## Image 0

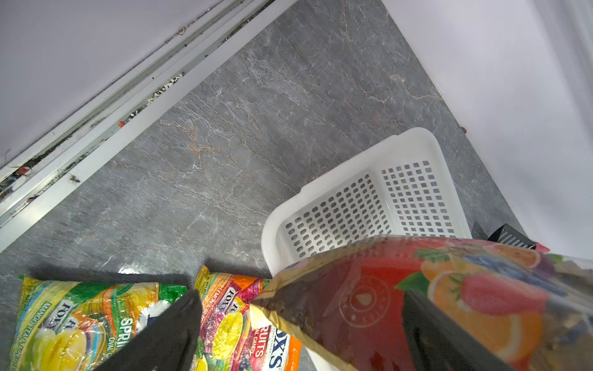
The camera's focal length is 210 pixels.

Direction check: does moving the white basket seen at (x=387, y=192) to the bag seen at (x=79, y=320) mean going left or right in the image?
left

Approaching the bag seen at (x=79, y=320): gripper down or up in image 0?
down

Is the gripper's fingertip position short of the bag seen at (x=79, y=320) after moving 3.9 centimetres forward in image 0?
Yes.

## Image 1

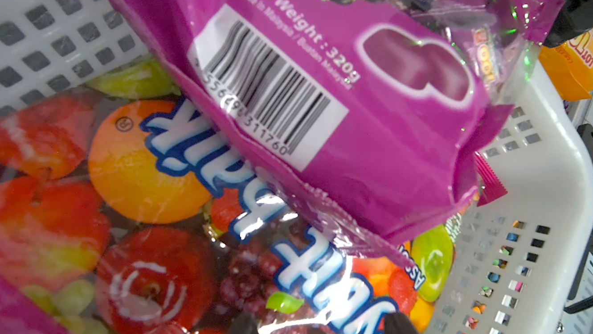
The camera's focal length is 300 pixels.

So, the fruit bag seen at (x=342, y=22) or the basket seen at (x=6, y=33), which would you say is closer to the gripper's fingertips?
fruit bag

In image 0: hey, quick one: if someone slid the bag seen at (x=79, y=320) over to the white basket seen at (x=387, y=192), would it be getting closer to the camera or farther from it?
farther

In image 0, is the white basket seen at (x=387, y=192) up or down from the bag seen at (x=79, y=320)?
up

